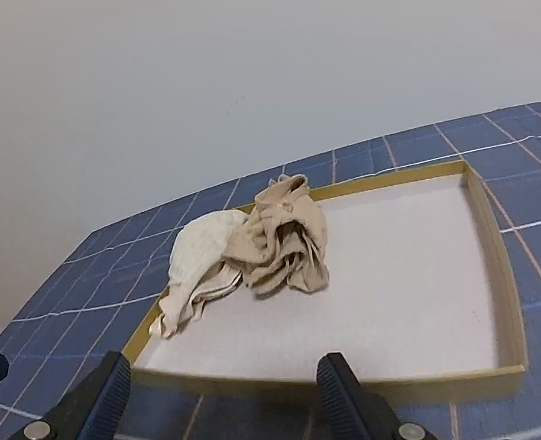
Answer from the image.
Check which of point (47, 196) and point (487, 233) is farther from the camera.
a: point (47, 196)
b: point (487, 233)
a: point (47, 196)
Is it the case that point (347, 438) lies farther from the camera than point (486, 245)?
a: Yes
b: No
b: No
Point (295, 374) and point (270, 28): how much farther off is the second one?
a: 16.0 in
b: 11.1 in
b: 11.1 in
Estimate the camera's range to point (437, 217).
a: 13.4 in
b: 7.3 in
a: 13.4 in
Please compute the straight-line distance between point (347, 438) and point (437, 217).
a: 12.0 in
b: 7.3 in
a: 12.0 in
